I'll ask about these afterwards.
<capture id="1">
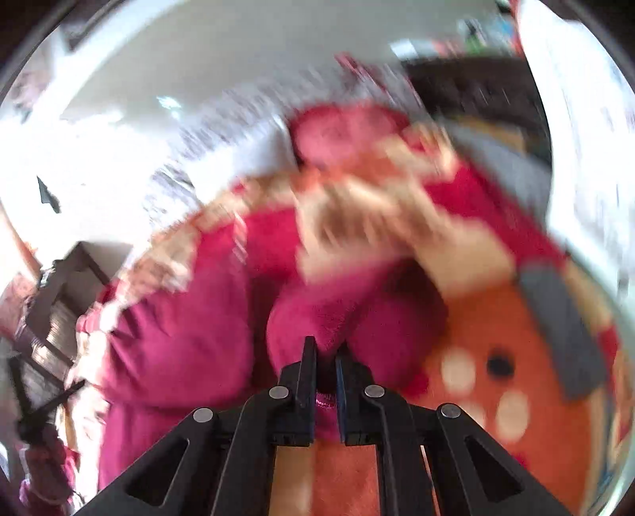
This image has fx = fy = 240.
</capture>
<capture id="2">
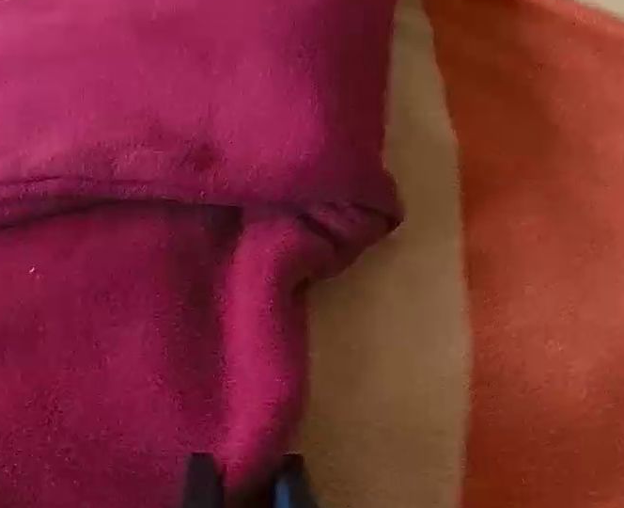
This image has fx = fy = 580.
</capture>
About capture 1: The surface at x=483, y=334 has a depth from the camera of 20 cm.
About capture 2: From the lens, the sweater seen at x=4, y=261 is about 17 cm away.
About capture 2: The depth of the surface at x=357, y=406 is 14 cm.
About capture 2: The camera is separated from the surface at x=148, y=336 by 14 cm.
